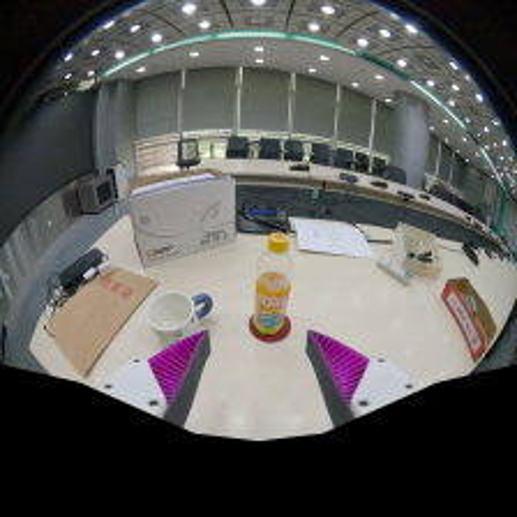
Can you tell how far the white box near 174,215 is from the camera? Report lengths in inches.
20.0 in, roughly.

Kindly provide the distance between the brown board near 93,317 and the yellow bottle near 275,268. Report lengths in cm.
That's roughly 47.1 cm.

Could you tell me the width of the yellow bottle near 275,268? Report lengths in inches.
About 2.0 in, judging by the image.

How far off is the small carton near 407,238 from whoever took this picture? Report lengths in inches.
Looks like 24.7 in.

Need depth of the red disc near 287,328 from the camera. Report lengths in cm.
I'd estimate 40.7 cm.

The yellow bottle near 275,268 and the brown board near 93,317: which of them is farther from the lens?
It would be the brown board.

